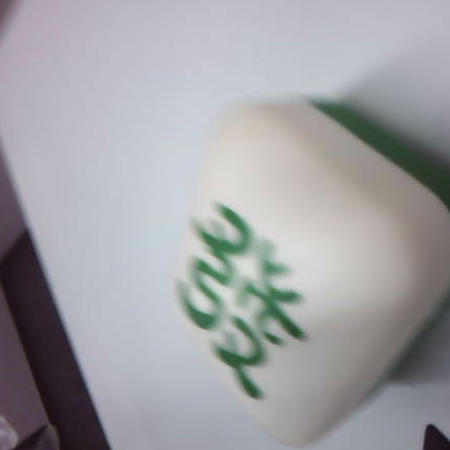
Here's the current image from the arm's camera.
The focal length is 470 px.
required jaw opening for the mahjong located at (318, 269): 8.1 centimeters
